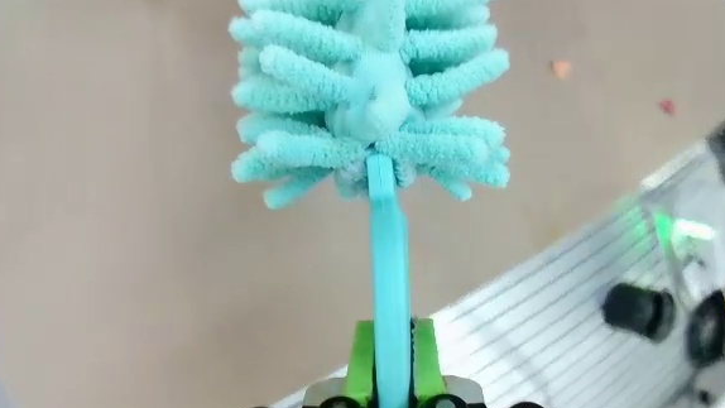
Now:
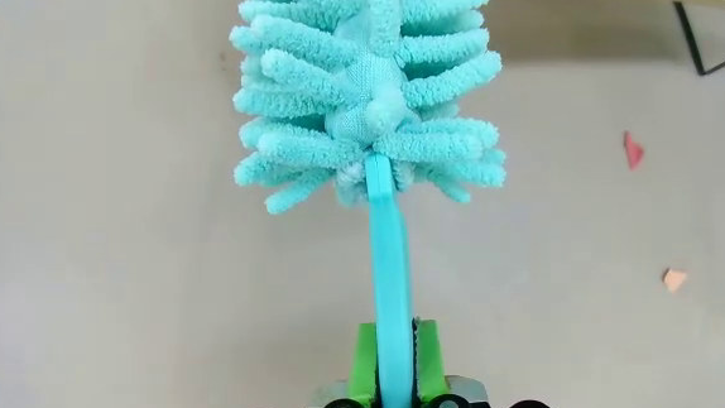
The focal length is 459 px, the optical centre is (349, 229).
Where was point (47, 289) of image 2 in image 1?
[31, 238]
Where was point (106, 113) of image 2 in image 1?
[45, 59]
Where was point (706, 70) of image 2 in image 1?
out of view
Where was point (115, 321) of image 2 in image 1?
[105, 237]
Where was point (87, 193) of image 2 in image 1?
[47, 134]
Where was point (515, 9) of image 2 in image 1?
out of view
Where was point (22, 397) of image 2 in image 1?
[35, 360]
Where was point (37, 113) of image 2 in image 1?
out of view
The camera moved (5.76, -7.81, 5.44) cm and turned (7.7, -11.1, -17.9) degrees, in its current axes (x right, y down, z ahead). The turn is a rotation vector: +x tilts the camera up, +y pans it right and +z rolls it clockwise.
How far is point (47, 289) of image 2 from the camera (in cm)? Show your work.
Match in image 1: (31, 238)
Lens distortion: too large to triangulate
Depth ≈ 36.0 cm
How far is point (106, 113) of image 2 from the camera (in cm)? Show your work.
Match in image 1: (45, 59)
Lens distortion: too large to triangulate
Depth ≈ 36.6 cm
